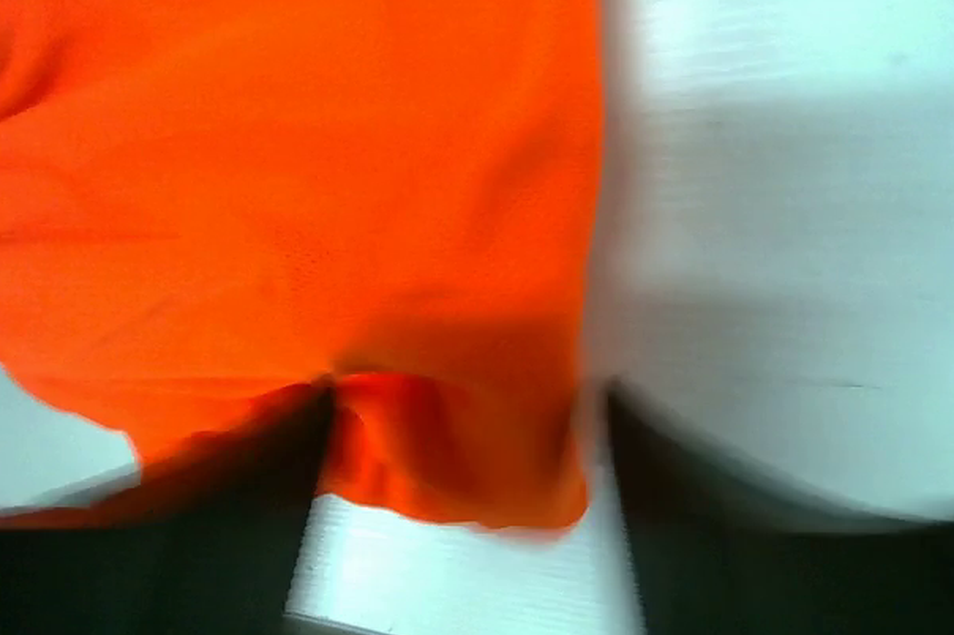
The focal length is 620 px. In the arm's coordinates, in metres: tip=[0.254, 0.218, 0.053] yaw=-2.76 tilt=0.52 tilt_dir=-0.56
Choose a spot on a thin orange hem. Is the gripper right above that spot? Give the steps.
Thin orange hem: pixel (446, 485)
Where the gripper would land: (502, 340)
Gap right in the picture ≈ -0.014 m
Gap up in the picture ≈ -0.047 m
Picture right, in the arm's axes = (cos(yaw), sin(yaw)) = (cos(-2.76), sin(-2.76)) = (-0.928, -0.372)
Picture up, in the arm's axes = (-sin(yaw), cos(yaw)) = (0.372, -0.928)
Move = gap right * picture right + gap up * picture up = -0.014 * (-0.928, -0.372) + (-0.047) * (0.372, -0.928) = (-0.004, 0.049) m
Goal = tip + move = (0.254, 0.218) + (-0.004, 0.049) = (0.250, 0.267) m
Length of the move = sqrt((-0.004)^2 + 0.049^2) = 0.049 m
Lined up (within 0.02 m)? 0.049 >= 0.02, so no
